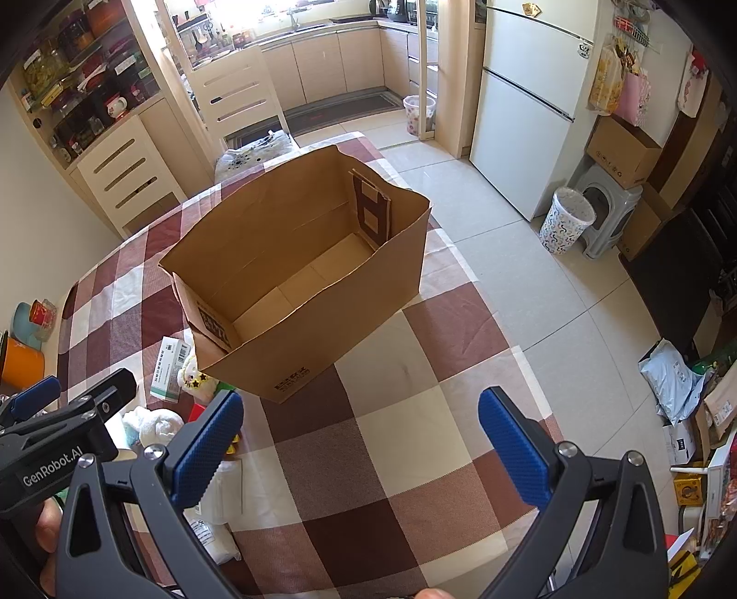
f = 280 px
<question>Which is the far one, pixel <480, 176> or pixel <349, 68>? Reply in plain English.</question>
<answer>Comparing pixel <480, 176> with pixel <349, 68>, the object at greater depth is pixel <349, 68>.</answer>
<question>What's the camera depth reading for pixel <410, 466>? Round it. Reply in plain English.</question>
<answer>The estimated depth of pixel <410, 466> from the camera is 0.28 m.</answer>
<question>depth from camera for pixel <353, 537>
Round it. Reply in plain English.</question>
<answer>The image puts pixel <353, 537> at a depth of 0.25 m.</answer>
<question>What's the as-the-crow-flies distance from pixel <480, 176> to pixel <297, 288>? Round it. Reply in plain English.</question>
<answer>The Euclidean distance from pixel <480, 176> to pixel <297, 288> measures 1.56 m.</answer>
<question>Tell me the distance from the viewpoint to pixel <183, 214>. Round it. Reply in plain English.</question>
<answer>The estimated depth of pixel <183, 214> from the camera is 0.51 m.</answer>
<question>Say the depth of pixel <247, 395>. Round it. Reply in plain English.</question>
<answer>The camera sees pixel <247, 395> at a depth of 0.33 m.</answer>
